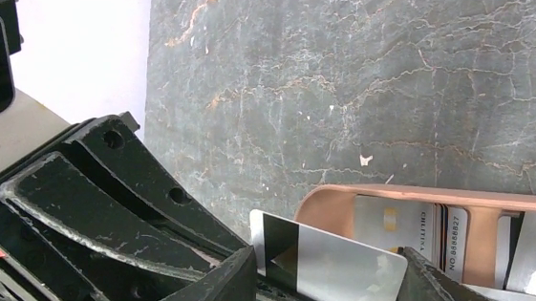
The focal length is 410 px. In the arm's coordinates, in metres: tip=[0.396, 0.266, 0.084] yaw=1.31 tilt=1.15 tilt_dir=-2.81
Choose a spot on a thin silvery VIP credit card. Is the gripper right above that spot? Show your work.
Thin silvery VIP credit card: pixel (345, 273)
Where the gripper would land: (326, 255)
Gap right in the image ≈ 0.011 m
Gap up in the image ≈ -0.005 m
Image right, in the arm's axes = (cos(yaw), sin(yaw)) = (cos(1.31), sin(1.31)) = (0.258, 0.966)
Image up, in the arm's axes = (-sin(yaw), cos(yaw)) = (-0.966, 0.258)
Move = gap right × image right + gap up × image up = 0.011 × (0.258, 0.966) + (-0.005) × (-0.966, 0.258) = (0.008, 0.009) m
Goal = tip + move = (0.396, 0.266) + (0.008, 0.009) = (0.404, 0.275) m
Length of the move = √(0.008² + 0.009²) = 0.012 m
Lined up (within 0.02 m)? 0.012 < 0.02, so yes
